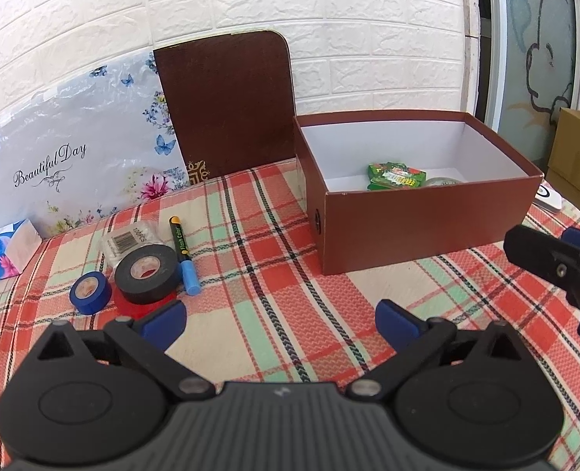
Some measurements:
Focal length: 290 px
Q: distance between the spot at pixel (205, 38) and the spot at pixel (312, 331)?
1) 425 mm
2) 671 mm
1)
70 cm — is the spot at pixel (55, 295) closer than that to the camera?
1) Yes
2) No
1)
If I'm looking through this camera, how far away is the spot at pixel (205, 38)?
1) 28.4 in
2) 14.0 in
2)
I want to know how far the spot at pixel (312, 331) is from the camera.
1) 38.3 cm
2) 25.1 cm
2)
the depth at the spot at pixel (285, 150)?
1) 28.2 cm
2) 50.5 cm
2)
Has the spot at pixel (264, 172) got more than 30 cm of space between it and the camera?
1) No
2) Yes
2)
